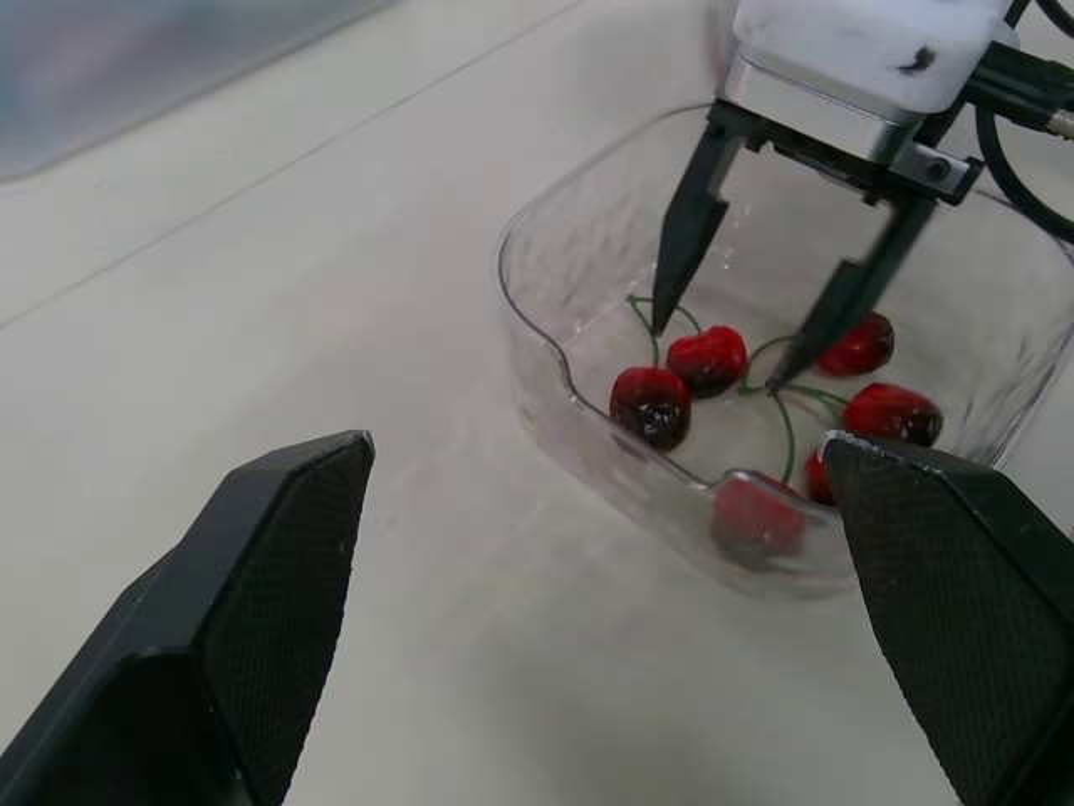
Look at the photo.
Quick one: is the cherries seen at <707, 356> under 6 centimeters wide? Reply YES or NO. YES.
